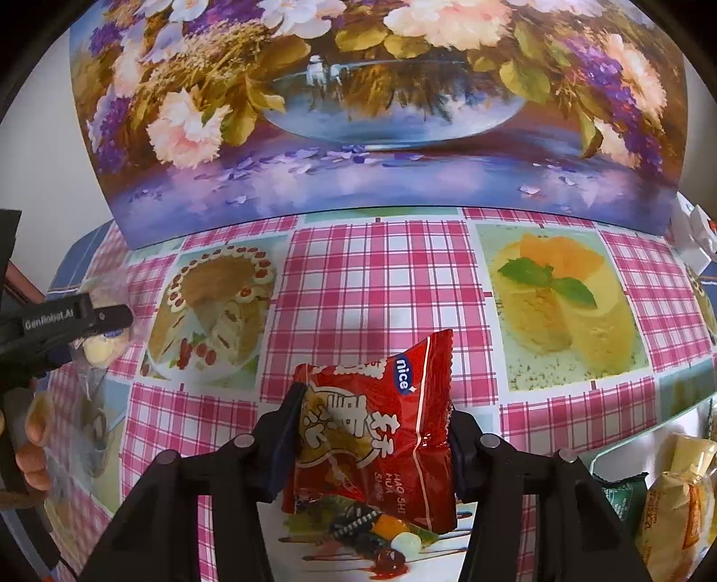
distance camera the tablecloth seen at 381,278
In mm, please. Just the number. 162
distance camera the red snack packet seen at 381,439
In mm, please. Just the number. 77
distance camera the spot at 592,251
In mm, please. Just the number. 149
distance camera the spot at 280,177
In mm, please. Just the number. 178
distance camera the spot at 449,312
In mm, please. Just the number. 145
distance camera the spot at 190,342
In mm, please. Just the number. 162
